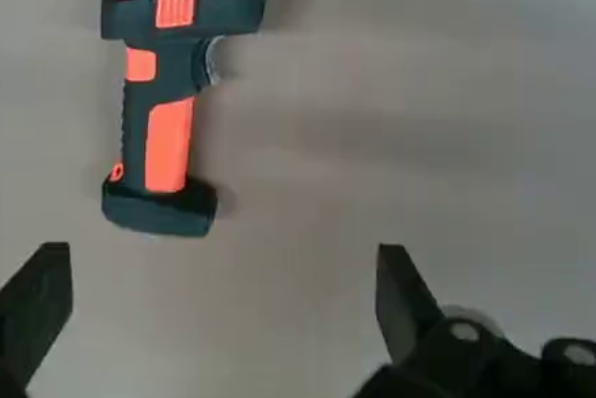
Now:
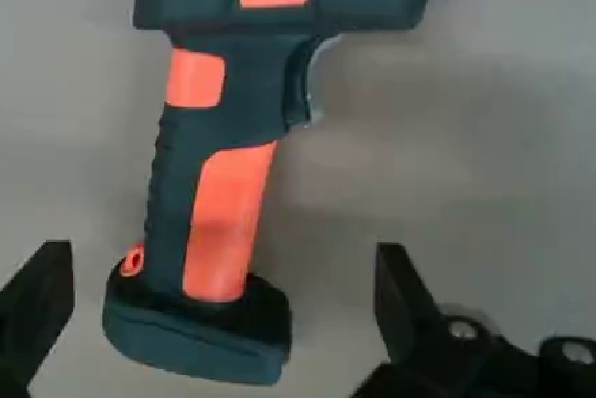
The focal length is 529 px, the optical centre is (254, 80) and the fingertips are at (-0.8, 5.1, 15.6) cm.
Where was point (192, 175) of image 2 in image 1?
[144, 120]
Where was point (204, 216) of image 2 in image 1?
[153, 144]
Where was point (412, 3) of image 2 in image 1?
[252, 19]
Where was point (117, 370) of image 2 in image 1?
[110, 234]
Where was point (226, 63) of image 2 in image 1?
[156, 55]
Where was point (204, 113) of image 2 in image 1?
[147, 83]
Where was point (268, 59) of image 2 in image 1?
[180, 51]
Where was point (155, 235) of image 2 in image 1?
[127, 156]
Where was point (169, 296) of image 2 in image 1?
[138, 191]
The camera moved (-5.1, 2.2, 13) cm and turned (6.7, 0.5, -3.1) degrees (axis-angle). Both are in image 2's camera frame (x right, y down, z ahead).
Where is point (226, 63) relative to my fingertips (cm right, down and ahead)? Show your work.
In image 1: (156, 55)
Lens distortion: small
With the camera's turn undone = (156, 55) rotated by (-6.7, -0.5, 3.1) degrees = (151, 112)
Parallax in x = 151 - 226 = -75 px
Pixels from centre = 151 - 254 = -103 px
Depth = (focal length * move right - pixels from centre * move ahead) / parallax = (529 * (-5.1) - (-103) * 13) / (-75) = (-2697.9 - (-1339)) / (-75) = -1358.9 / (-75) = 18.1 cm
Right of the camera = (x - centre x) * depth / focal length = (226 - 254) * 18.1 / 529 = -1.0 cm
Down from the camera = (y - centre y) * depth / focal length = (63 - 80) * 18.1 / 529 = -0.6 cm
Offset = (right, down, depth) - fingertips = (-1.0, -0.6, 18.1) - (-0.8, 5.1, 15.6) = (-0.2, -5.7, 2.5) cm
Between the fingers? no
